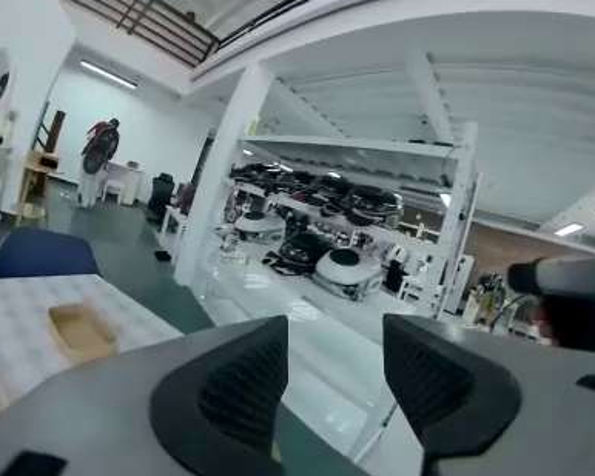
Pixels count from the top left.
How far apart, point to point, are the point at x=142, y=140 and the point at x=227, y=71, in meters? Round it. 3.0 m
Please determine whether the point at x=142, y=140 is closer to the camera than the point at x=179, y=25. no
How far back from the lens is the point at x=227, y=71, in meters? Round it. 2.4 m
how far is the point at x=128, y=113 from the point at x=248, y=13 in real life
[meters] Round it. 3.6 m
